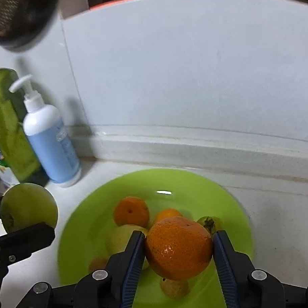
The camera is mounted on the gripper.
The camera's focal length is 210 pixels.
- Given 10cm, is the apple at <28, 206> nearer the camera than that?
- Nope
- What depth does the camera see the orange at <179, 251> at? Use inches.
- About 3.9in
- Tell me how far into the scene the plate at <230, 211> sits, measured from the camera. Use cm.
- About 21.7cm
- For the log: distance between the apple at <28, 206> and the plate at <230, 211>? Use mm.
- About 202mm
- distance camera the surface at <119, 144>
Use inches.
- About 13.0in
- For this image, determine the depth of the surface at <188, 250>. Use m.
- About 0.099m
